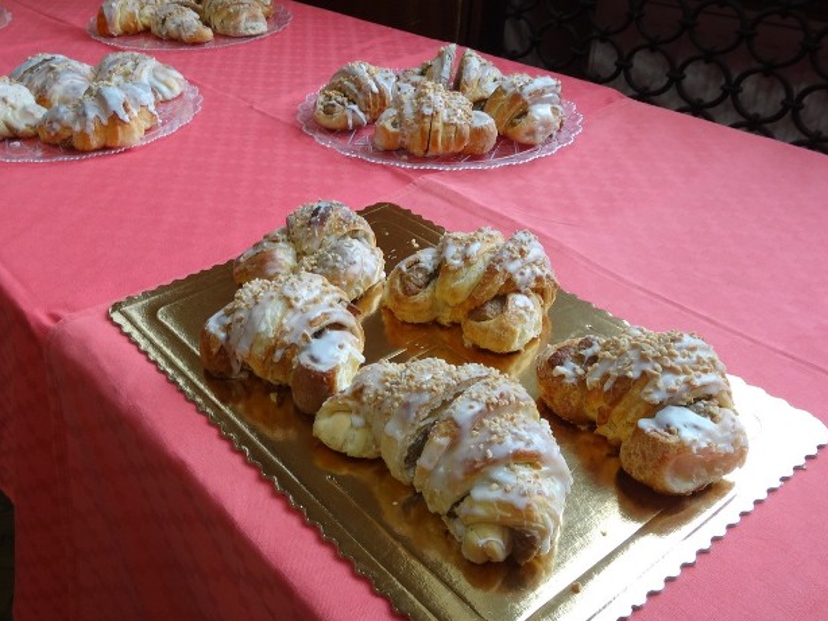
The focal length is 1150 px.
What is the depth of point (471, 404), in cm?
78.3
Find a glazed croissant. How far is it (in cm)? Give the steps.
Location: (459, 450)
Edge pixels: (353, 380), (561, 520)
Apparent span = √((561 − 353)² + (520 − 380)²) = 251 px
Real span ≈ 16.8 cm
Depth = focal length × real span / apparent span = 1150 × 16.8 / 251 = 77.0 cm
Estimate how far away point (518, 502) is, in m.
0.741
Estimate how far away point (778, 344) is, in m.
0.921
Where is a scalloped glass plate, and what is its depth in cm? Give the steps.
Location: (442, 162)
Edge pixels: (305, 132), (572, 141)
Apparent span = √((572 − 305)² + (141 − 132)²) = 267 px
Real span ≈ 28.8 cm
Depth = focal length × real span / apparent span = 1150 × 28.8 / 267 = 124.0 cm
